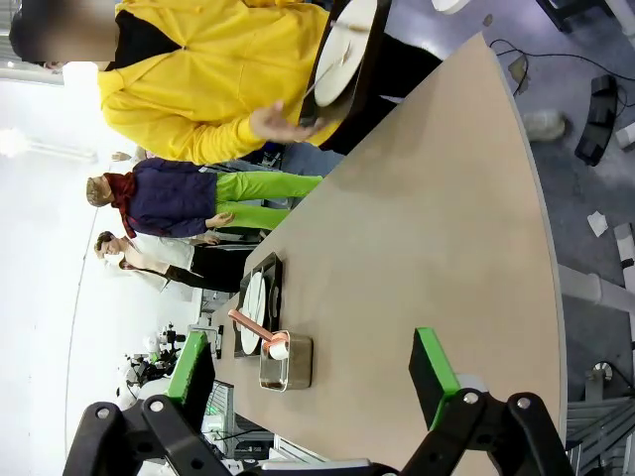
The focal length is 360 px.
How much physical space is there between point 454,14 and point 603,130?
125.1 cm

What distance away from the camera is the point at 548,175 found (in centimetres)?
113.2

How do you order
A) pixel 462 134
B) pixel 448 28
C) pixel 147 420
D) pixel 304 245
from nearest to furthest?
pixel 147 420 → pixel 462 134 → pixel 304 245 → pixel 448 28

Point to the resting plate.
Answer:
(255, 312)

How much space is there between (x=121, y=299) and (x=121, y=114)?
14.207 feet

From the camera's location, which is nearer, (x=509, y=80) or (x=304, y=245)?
(x=304, y=245)

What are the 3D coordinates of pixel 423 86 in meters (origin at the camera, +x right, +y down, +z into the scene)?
(0.170, -0.257, 0.533)

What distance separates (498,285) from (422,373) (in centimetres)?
27.5

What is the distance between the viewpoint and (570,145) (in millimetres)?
1055

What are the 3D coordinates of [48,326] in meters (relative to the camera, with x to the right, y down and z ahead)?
(-3.541, 1.077, 3.694)

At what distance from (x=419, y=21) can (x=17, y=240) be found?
17.585 ft

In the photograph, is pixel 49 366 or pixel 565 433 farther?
pixel 49 366

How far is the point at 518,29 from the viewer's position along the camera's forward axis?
1.277m

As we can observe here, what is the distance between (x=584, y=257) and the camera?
95.6 centimetres

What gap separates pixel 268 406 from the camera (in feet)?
2.865

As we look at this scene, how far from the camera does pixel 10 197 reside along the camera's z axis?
382.5 cm

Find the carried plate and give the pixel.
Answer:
(344, 51)

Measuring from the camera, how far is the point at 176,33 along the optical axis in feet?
2.048

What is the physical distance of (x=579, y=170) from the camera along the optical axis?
3.318ft
